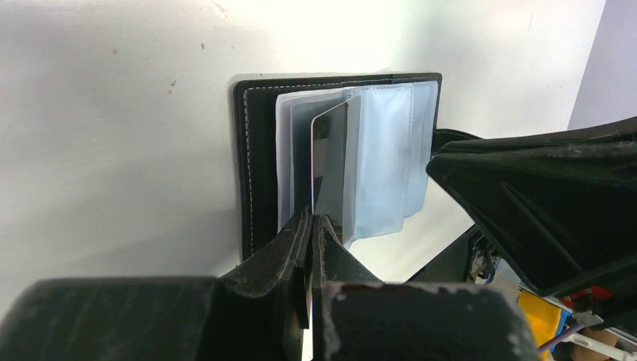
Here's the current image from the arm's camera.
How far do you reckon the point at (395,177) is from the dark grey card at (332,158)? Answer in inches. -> about 2.3 inches
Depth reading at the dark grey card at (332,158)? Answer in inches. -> about 6.7 inches
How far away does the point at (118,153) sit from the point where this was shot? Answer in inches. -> about 4.3 inches
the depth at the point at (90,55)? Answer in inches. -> about 3.8 inches
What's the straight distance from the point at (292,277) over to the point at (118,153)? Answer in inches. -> about 2.9 inches
